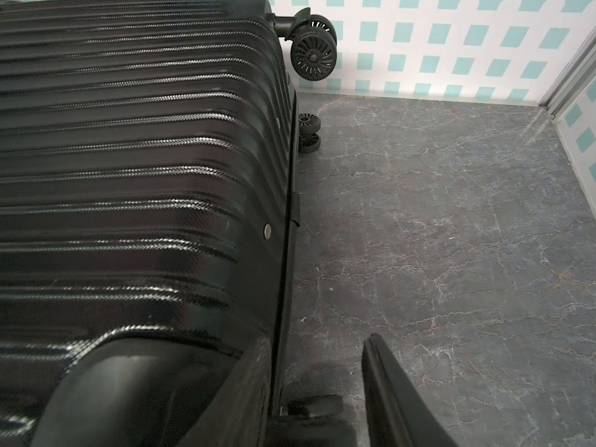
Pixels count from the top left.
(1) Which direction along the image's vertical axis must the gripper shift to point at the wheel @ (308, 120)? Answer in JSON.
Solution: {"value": "up"}
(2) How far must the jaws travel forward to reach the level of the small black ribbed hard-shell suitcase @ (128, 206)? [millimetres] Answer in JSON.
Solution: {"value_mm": 41}
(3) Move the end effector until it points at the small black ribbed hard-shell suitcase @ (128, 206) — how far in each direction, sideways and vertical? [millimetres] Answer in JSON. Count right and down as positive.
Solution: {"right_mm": -86, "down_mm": -39}
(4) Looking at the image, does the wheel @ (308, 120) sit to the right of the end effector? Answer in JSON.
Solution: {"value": false}
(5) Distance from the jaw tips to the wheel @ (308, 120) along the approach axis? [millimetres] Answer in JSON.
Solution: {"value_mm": 411}
